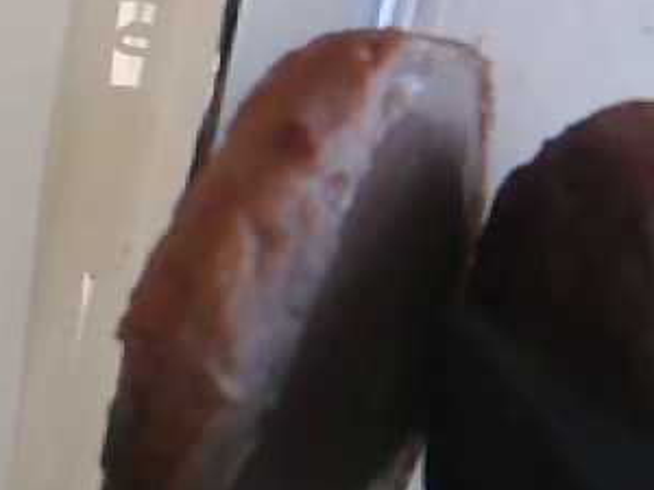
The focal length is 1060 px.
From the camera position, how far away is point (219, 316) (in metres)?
0.10

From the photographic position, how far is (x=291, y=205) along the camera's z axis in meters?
0.10

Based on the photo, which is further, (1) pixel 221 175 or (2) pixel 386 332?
(2) pixel 386 332

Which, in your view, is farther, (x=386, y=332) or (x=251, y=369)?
(x=386, y=332)

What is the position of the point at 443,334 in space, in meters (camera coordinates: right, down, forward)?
(0.012, 0.009, 0.117)

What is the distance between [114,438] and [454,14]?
0.10 m

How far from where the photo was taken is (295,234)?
105mm

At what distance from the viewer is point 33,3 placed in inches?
6.62

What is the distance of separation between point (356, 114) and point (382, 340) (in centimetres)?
3.1

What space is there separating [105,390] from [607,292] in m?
0.10

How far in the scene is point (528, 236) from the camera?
13.7cm

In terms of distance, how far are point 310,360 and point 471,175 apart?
4.2cm

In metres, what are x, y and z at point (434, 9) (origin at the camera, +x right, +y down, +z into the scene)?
(0.018, -0.039, 0.176)

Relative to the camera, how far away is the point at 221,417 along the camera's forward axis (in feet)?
0.33

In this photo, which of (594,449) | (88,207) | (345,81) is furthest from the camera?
(88,207)

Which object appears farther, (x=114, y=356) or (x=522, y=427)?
(x=114, y=356)

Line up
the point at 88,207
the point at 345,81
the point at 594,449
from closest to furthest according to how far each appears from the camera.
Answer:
1. the point at 594,449
2. the point at 345,81
3. the point at 88,207

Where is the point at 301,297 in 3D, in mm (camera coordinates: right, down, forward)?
(-3, 5, 108)

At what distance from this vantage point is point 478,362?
10.9 cm

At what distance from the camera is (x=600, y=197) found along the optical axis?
0.397ft

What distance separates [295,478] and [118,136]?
0.08m

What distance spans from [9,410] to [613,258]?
0.11 meters

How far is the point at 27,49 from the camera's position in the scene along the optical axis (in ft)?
0.56
